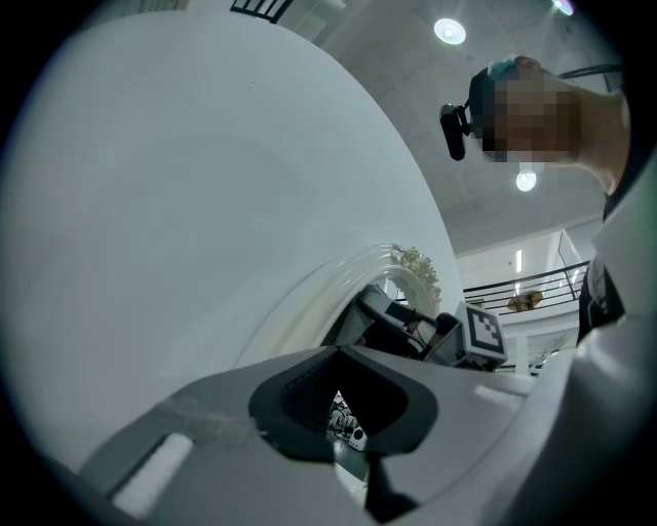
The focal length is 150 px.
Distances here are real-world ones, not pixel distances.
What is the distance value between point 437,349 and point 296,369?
0.135 meters

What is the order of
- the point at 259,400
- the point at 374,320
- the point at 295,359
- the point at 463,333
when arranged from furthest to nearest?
the point at 374,320 > the point at 463,333 > the point at 295,359 > the point at 259,400

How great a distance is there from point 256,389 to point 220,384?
18mm

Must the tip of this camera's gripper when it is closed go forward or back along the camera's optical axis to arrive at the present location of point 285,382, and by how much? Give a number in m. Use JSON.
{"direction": "back", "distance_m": 0.049}

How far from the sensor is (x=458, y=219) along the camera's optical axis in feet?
9.862

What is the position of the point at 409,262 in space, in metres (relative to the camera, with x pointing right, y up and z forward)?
(0.166, 0.012, 0.318)

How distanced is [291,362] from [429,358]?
0.130 meters

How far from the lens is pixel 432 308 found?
1.279ft

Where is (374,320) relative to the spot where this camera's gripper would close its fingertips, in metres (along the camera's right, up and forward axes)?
(0.048, -0.018, 0.092)

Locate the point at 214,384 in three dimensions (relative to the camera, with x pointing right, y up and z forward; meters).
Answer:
(-0.053, -0.052, 0.049)

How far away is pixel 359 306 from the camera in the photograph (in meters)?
0.213

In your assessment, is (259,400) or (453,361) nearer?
(259,400)

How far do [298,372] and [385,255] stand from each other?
23.7cm

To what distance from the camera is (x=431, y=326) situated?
15.7 cm

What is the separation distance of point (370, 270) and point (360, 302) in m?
0.050

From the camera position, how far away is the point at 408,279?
0.360m

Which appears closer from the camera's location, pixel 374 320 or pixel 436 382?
pixel 436 382

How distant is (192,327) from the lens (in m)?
0.113

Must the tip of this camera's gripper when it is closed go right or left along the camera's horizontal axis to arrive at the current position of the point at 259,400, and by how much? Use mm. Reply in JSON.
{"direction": "left", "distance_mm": 37}

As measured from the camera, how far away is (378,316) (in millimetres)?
190

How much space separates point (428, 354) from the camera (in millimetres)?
127

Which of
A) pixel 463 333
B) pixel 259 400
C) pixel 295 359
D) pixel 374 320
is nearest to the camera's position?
pixel 259 400

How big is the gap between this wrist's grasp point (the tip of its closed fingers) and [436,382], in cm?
7.0

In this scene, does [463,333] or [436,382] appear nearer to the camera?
[436,382]

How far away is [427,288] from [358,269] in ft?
0.906

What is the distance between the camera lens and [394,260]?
28.3 centimetres

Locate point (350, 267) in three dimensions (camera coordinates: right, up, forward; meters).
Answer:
(0.024, 0.001, 0.205)
